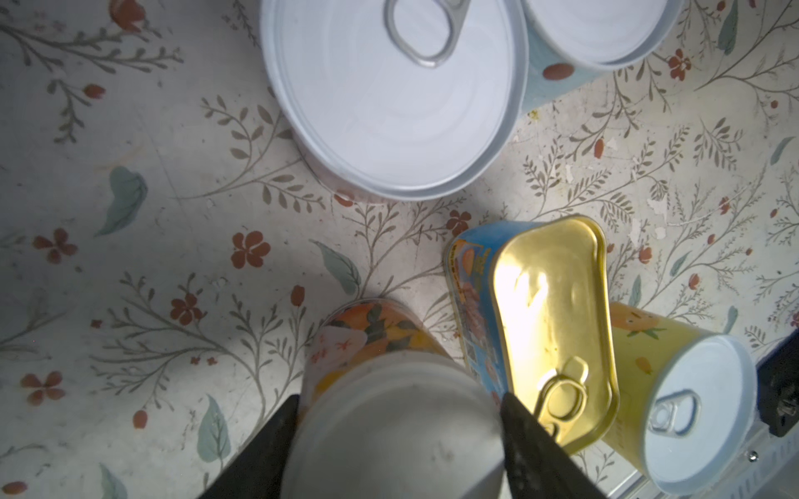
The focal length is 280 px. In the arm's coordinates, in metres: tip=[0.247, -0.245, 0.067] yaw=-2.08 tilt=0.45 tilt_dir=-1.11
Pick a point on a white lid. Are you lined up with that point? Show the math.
White lid: pixel (398, 123)
Going straight down, the gripper lands at: (369, 342)
Offset right in the picture ≈ -0.002 m
Offset up in the picture ≈ 0.085 m
Picture right, in the arm's axes = (cos(yaw), sin(yaw)) = (cos(-2.08), sin(-2.08)) = (-0.487, -0.873)
Picture up, in the arm's axes = (-sin(yaw), cos(yaw)) = (0.873, -0.487)
Move = offset right × picture right + offset up × picture up = -0.002 × (-0.487, -0.873) + 0.085 × (0.873, -0.487) = (0.075, -0.040) m
Target = tip + move = (0.247, -0.245) + (0.075, -0.040) = (0.322, -0.285) m
Length of the move = √(0.075² + (-0.040)²) = 0.085 m
Lined up (within 0.02 m)? 0.085 ≥ 0.02, so no
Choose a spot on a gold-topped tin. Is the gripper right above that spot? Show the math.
Gold-topped tin: pixel (525, 271)
Going straight down, the gripper lands at: (369, 342)
Offset right in the picture ≈ 0.054 m
Offset up in the picture ≈ 0.041 m
Picture right, in the arm's axes = (cos(yaw), sin(yaw)) = (cos(-2.08), sin(-2.08)) = (-0.487, -0.873)
Picture up, in the arm's axes = (-sin(yaw), cos(yaw)) = (0.873, -0.487)
Move = offset right × picture right + offset up × picture up = 0.054 × (-0.487, -0.873) + 0.041 × (0.873, -0.487) = (0.009, -0.067) m
Target = tip + move = (0.247, -0.245) + (0.009, -0.067) = (0.256, -0.312) m
Length of the move = √(0.009² + (-0.067)²) = 0.068 m
Lined up (within 0.02 m)? 0.068 ≥ 0.02, so no
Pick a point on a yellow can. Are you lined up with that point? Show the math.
Yellow can: pixel (686, 373)
Going straight down, the gripper lands at: (369, 342)
Offset right in the picture ≈ 0.133 m
Offset up in the picture ≈ -0.005 m
Picture right, in the arm's axes = (cos(yaw), sin(yaw)) = (cos(-2.08), sin(-2.08)) = (-0.487, -0.873)
Picture up, in the arm's axes = (-sin(yaw), cos(yaw)) = (0.873, -0.487)
Move = offset right × picture right + offset up × picture up = 0.133 × (-0.487, -0.873) + (-0.005) × (0.873, -0.487) = (-0.069, -0.114) m
Target = tip + move = (0.247, -0.245) + (-0.069, -0.114) = (0.178, -0.359) m
Length of the move = √((-0.069)² + (-0.114)²) = 0.133 m
Lined up (within 0.02 m)? 0.133 ≥ 0.02, so no
